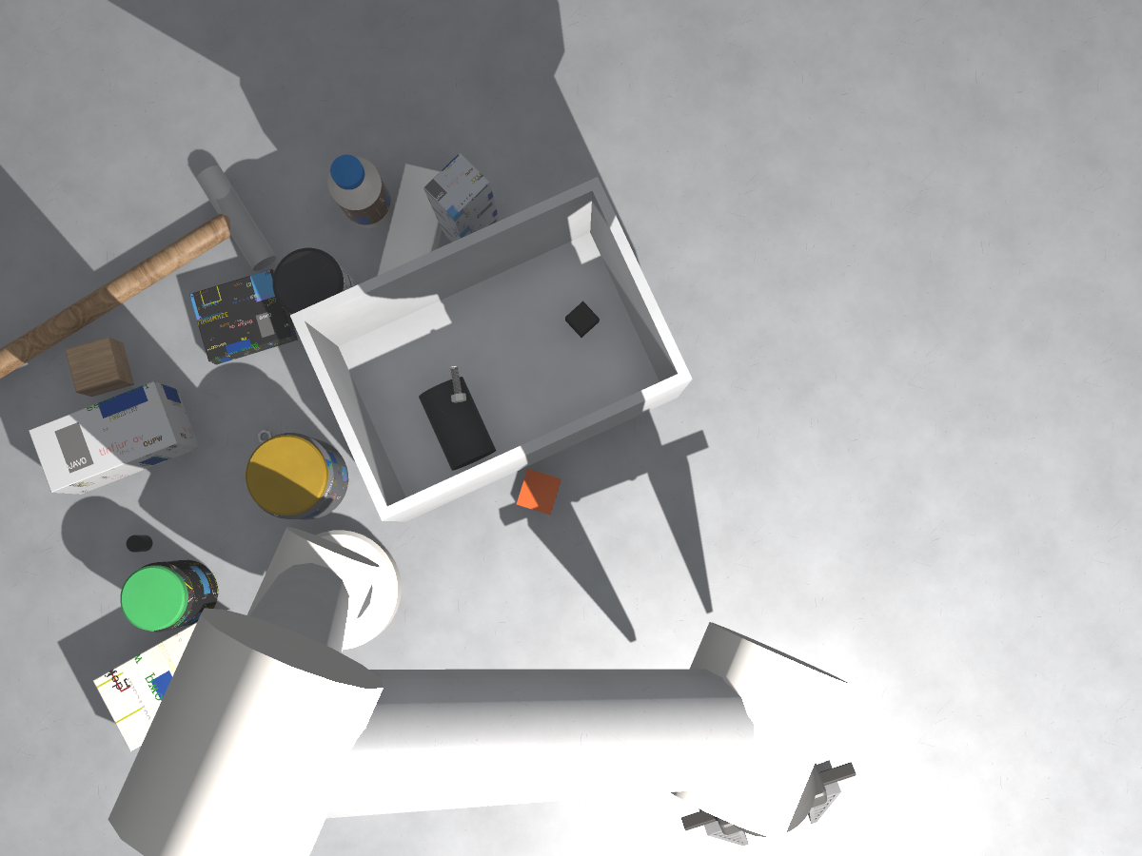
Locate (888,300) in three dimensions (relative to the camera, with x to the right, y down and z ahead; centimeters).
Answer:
(32.3, -13.0, 132.9)

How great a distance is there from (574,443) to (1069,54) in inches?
25.62

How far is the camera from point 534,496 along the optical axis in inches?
51.08

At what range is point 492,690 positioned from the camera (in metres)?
0.643

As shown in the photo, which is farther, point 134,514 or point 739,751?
point 134,514

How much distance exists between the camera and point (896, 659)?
1302mm

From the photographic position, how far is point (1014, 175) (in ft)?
4.392

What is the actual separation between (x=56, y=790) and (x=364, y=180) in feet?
2.214

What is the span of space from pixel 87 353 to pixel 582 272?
49.6cm

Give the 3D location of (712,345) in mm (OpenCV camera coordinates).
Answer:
(143, -84, 1326)

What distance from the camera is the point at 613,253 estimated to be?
1.221 m

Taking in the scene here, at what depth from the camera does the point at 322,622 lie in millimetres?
816

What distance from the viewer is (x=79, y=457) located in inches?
48.91

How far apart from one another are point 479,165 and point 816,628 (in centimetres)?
58.0

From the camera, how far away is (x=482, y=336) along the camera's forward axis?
132.4 cm

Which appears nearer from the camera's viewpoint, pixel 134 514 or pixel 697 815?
pixel 697 815

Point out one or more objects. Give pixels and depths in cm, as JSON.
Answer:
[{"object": "box", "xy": [462, 199], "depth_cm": 114.9}]

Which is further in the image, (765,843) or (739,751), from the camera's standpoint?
(765,843)
